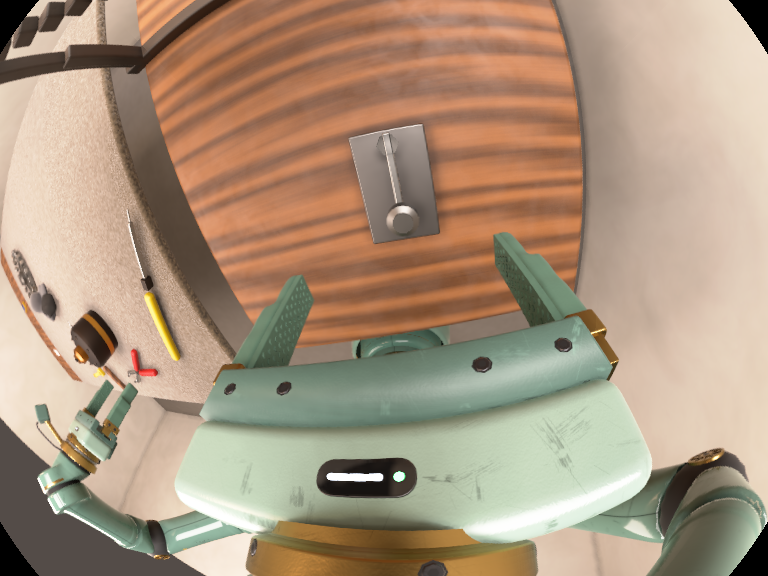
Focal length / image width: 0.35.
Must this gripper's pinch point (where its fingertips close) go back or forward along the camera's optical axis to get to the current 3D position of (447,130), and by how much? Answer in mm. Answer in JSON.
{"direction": "forward", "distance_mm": 158}

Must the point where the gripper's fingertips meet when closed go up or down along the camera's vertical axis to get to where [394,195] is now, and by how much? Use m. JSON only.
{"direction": "up", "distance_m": 0.109}

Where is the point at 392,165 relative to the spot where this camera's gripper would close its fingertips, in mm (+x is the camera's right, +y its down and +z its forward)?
(3, -142, 163)

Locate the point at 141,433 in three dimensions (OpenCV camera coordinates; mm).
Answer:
(-3103, 1862, 2107)

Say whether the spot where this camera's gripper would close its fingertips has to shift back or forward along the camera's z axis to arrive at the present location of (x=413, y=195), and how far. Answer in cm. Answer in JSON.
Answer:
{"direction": "forward", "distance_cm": 20.0}

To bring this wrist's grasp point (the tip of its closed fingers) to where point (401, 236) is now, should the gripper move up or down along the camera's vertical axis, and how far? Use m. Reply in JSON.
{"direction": "up", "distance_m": 0.064}

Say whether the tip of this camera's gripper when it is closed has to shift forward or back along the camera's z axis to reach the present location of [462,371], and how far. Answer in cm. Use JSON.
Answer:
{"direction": "back", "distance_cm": 9.5}

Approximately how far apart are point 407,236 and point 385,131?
152 mm

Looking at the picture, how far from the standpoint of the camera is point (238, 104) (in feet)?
0.947

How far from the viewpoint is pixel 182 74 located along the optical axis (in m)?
0.246

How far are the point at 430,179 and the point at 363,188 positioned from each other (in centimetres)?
9.1

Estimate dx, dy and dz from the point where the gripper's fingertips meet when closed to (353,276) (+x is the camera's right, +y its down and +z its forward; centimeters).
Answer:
(-5.8, -0.8, 29.0)

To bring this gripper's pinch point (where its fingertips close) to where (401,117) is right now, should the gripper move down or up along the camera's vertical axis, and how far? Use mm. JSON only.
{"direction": "up", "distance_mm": 211}

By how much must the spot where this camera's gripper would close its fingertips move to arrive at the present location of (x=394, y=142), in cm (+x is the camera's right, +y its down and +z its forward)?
(0.5, -16.8, 14.8)

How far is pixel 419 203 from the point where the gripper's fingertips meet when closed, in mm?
235

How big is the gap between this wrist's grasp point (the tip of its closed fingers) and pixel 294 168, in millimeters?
286

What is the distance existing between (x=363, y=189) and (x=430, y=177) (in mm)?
92

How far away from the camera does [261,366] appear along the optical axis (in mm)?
101

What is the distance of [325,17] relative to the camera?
222 millimetres

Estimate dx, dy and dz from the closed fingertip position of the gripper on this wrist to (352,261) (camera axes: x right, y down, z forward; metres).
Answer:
(-0.058, -0.031, 0.275)
